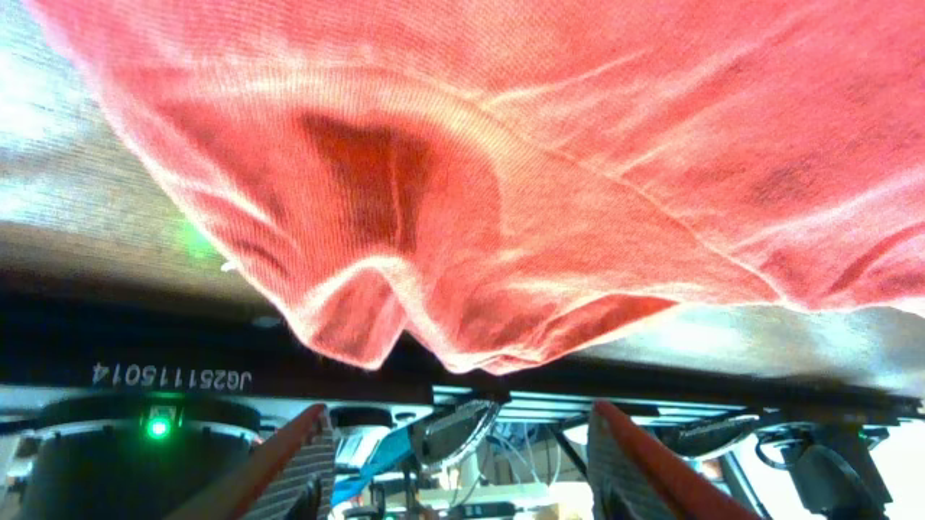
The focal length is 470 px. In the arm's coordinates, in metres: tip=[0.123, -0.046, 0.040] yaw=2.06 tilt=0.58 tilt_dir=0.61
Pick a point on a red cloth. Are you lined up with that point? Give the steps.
Red cloth: pixel (483, 174)
Where the gripper would land: (445, 246)
Offset right in the picture ≈ 0.009 m
Offset up in the picture ≈ 0.015 m
Picture right, in the arm's axes = (cos(yaw), sin(yaw)) = (cos(2.06), sin(2.06)) = (-0.470, 0.883)
Picture up, in the arm's axes = (-sin(yaw), cos(yaw)) = (-0.883, -0.470)
Move = offset right · picture right + offset up · picture up = 0.009 · (-0.470, 0.883) + 0.015 · (-0.883, -0.470) = (-0.017, 0.001) m
Goal = tip + move = (0.123, -0.046) + (-0.017, 0.001) = (0.106, -0.045) m
Length of the move = √((-0.017)² + 0.001²) = 0.017 m
Lined up (within 0.02 m)? 0.017 < 0.02, so yes
